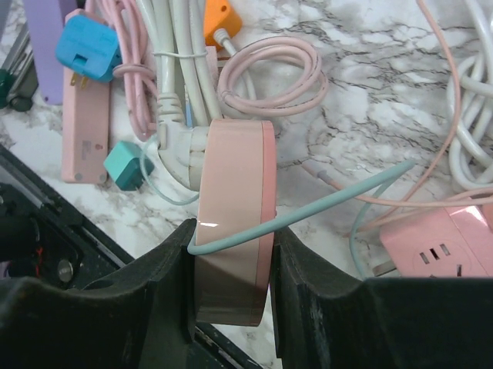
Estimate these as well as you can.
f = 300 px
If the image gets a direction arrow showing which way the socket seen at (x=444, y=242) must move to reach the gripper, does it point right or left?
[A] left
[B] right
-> A
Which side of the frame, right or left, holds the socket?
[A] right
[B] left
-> A
